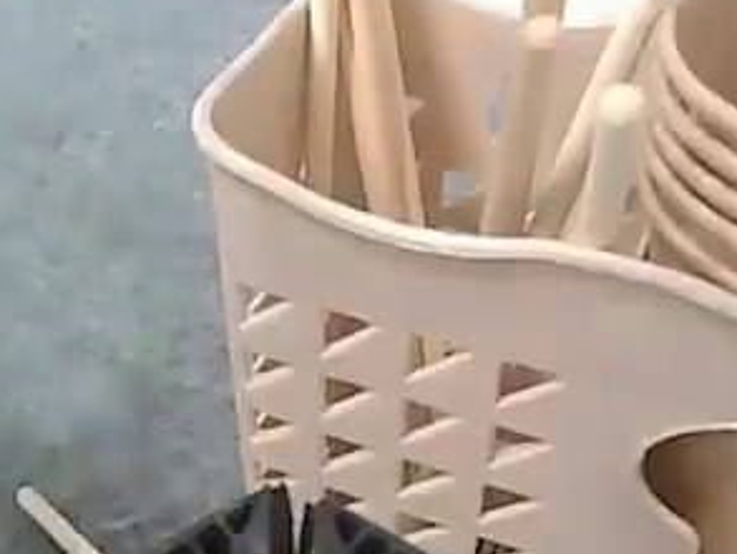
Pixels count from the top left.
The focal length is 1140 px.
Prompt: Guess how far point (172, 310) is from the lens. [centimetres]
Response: Point (172, 310) sits about 36.8 centimetres away.

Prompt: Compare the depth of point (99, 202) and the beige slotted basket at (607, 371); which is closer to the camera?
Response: The beige slotted basket at (607, 371) is nearer.

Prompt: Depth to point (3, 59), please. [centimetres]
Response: Estimated at 46.6 centimetres.

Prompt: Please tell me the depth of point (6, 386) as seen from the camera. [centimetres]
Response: Point (6, 386) sits about 34.1 centimetres away.

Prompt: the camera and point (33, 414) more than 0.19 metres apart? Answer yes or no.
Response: Yes

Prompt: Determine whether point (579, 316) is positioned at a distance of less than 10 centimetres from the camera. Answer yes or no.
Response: No

